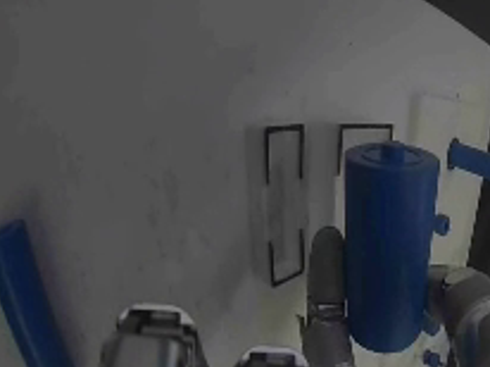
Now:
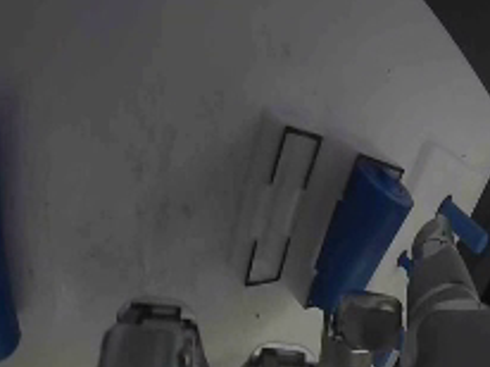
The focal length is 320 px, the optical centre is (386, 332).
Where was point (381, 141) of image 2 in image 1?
[363, 108]
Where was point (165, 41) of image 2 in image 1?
[144, 106]
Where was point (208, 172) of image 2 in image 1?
[212, 198]
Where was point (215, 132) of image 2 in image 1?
[208, 161]
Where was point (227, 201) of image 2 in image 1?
[237, 217]
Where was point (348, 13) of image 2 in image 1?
[294, 11]
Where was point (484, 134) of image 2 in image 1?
[473, 68]
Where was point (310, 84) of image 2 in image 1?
[281, 87]
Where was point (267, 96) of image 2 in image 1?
[245, 113]
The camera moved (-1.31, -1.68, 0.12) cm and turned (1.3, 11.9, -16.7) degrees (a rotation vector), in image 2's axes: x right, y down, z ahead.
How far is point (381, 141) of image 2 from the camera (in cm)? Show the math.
Match in image 1: (363, 108)
Lens distortion: too large to triangulate
Estimated depth ≈ 16.1 cm
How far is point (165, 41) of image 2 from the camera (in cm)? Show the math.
Match in image 1: (144, 106)
Lens distortion: too large to triangulate
Estimated depth ≈ 6.2 cm
